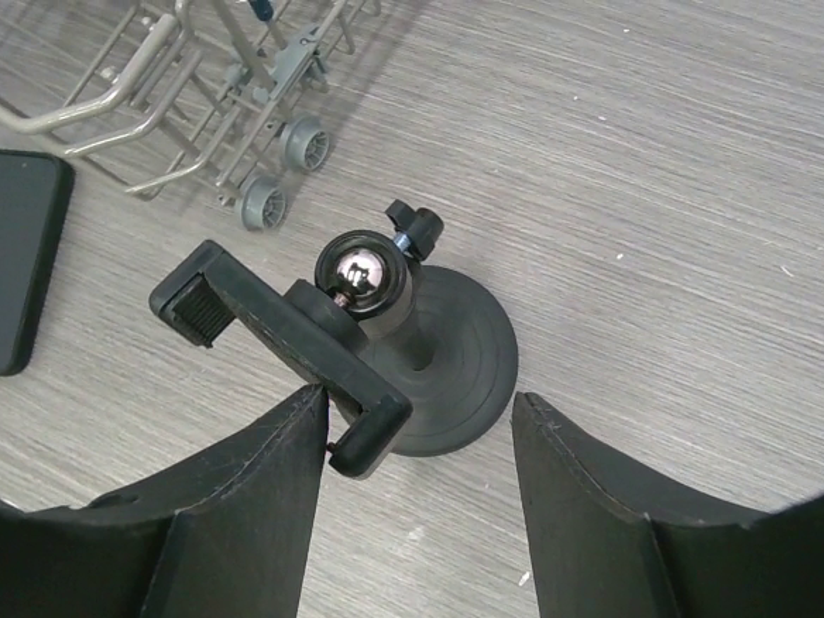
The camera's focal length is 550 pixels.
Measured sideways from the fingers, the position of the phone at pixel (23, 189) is two hundred sixty-eight millimetres left.
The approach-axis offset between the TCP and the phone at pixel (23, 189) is two hundred twenty-six millimetres.
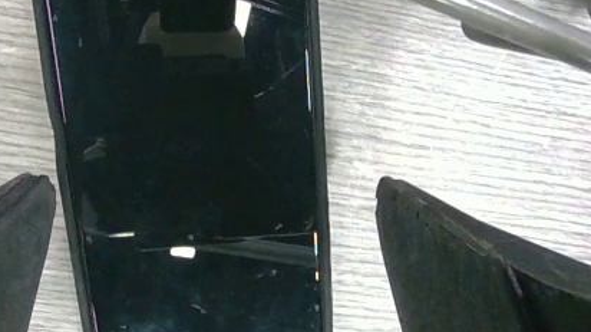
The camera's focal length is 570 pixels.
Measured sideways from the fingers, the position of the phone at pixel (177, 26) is nine millimetres left.
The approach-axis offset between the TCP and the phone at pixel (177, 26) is thirty-five millimetres.
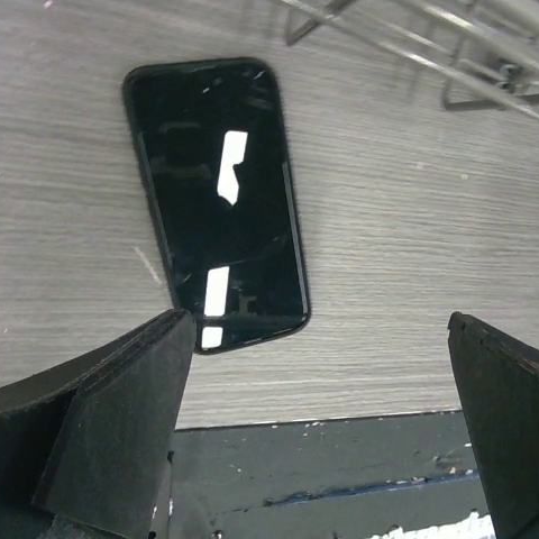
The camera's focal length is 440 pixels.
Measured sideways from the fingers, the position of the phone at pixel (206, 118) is fifty-seven millimetres left.
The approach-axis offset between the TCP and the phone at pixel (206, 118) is one hundred seventeen millimetres.
